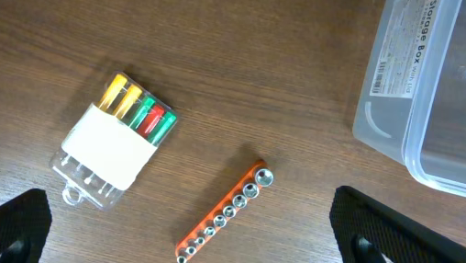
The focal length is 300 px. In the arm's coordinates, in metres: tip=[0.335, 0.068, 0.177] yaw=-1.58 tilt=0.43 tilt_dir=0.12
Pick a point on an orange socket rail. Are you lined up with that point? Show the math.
Orange socket rail: pixel (188, 241)
Spot straight below the gripper: (204, 128)
Gap right in the picture ~ -0.014 m
Gap up in the picture ~ -0.104 m
Picture right, in the arm's axes = (cos(yaw), sin(yaw)) = (cos(-1.58), sin(-1.58)) = (-0.009, -1.000)
Picture up, in the arm's axes = (-sin(yaw), cos(yaw)) = (1.000, -0.009)
Move = gap right * picture right + gap up * picture up = -0.014 * (-0.009, -1.000) + (-0.104) * (1.000, -0.009) = (-0.104, 0.015) m
Goal = tip + move = (0.335, 0.068) + (-0.104, 0.015) = (0.231, 0.083) m
Length of the move = sqrt((-0.104)**2 + 0.015**2) = 0.105 m
Lined up (within 0.02 m)? 0.105 >= 0.02, so no
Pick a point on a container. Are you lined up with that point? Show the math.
Container: pixel (121, 130)
Spot straight below the gripper: (204, 128)
Gap right in the picture ~ -0.071 m
Gap up in the picture ~ 0.001 m
Picture right, in the arm's axes = (cos(yaw), sin(yaw)) = (cos(-1.58), sin(-1.58)) = (-0.009, -1.000)
Picture up, in the arm's axes = (-sin(yaw), cos(yaw)) = (1.000, -0.009)
Move = gap right * picture right + gap up * picture up = -0.071 * (-0.009, -1.000) + 0.001 * (1.000, -0.009) = (0.002, 0.071) m
Goal = tip + move = (0.335, 0.068) + (0.002, 0.071) = (0.337, 0.139) m
Length of the move = sqrt(0.002**2 + 0.071**2) = 0.071 m
Lined up (within 0.02 m)? 0.071 >= 0.02, so no
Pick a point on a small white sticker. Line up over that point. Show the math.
Small white sticker: pixel (410, 25)
Spot straight below the gripper: (204, 128)
Gap right in the picture ~ 0.149 m
Gap up in the picture ~ 0.083 m
Picture right, in the arm's axes = (cos(yaw), sin(yaw)) = (cos(-1.58), sin(-1.58)) = (-0.009, -1.000)
Picture up, in the arm's axes = (-sin(yaw), cos(yaw)) = (1.000, -0.009)
Move = gap right * picture right + gap up * picture up = 0.149 * (-0.009, -1.000) + 0.083 * (1.000, -0.009) = (0.082, -0.150) m
Goal = tip + move = (0.335, 0.068) + (0.082, -0.150) = (0.417, -0.082) m
Length of the move = sqrt(0.082**2 + (-0.150)**2) = 0.171 m
Already lined up (within 0.02 m)? 0.171 >= 0.02, so no
